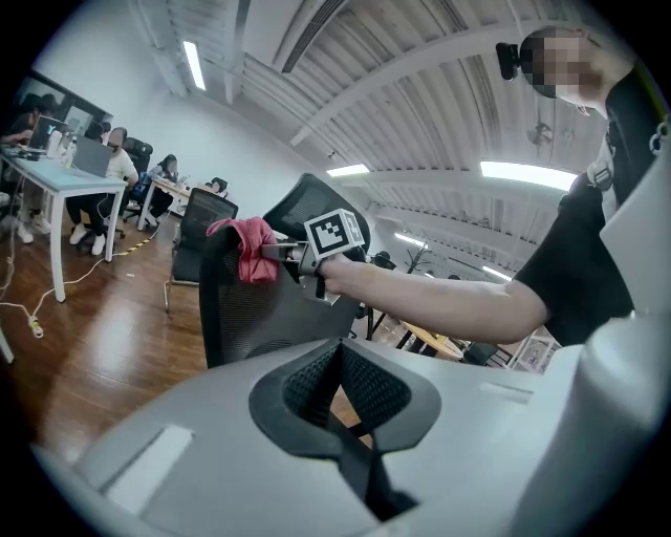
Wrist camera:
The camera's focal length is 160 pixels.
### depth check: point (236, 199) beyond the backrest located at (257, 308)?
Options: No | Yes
Yes

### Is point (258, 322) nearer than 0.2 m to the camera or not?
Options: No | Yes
No

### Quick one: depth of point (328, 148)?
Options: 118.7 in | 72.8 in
118.7 in

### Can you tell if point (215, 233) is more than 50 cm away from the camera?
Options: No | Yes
No

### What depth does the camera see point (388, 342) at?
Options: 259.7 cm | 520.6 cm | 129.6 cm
259.7 cm

